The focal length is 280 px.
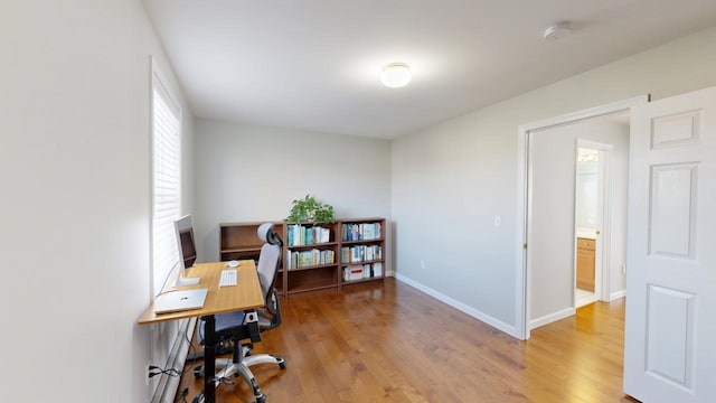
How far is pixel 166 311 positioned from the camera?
1484 mm

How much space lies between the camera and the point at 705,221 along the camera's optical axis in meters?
1.66

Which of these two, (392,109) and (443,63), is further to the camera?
(392,109)

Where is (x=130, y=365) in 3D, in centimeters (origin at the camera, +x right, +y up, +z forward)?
(-103, -74, 129)

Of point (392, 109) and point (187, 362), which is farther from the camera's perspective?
point (392, 109)

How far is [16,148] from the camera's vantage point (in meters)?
0.65

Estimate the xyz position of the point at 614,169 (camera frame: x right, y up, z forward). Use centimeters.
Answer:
(344, 43, 380)

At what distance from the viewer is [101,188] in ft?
3.44

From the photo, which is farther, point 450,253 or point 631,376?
point 450,253

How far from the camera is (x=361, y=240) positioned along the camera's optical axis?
449cm

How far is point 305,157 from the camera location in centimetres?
432

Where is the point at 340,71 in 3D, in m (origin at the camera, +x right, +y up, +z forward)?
(-0.14, 1.04, 2.26)

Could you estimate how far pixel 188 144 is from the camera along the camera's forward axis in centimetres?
317

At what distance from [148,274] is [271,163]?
269 cm

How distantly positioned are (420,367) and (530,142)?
2.32 meters

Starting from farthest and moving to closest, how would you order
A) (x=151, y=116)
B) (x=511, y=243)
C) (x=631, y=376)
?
1. (x=511, y=243)
2. (x=631, y=376)
3. (x=151, y=116)

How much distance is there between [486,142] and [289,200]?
2750 millimetres

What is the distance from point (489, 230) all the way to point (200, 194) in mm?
3593

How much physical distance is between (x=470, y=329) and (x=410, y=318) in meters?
0.65

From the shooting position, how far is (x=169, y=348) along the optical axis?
2.04m

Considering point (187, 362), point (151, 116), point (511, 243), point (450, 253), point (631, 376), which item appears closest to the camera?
point (151, 116)

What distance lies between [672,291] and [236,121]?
14.7 ft

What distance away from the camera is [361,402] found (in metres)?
1.94
